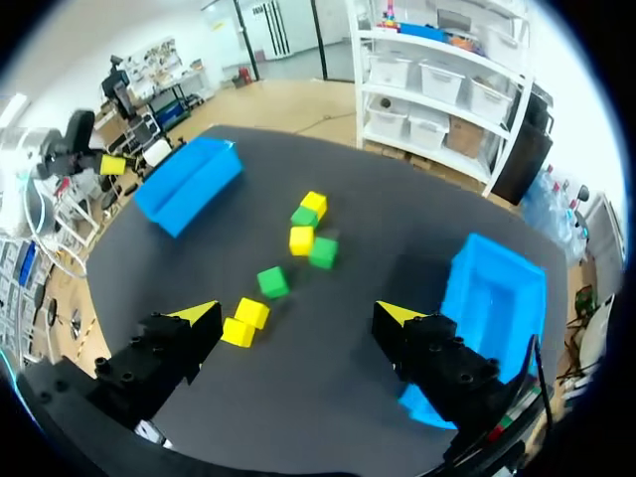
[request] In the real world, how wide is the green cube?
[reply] About 0.035 m across.
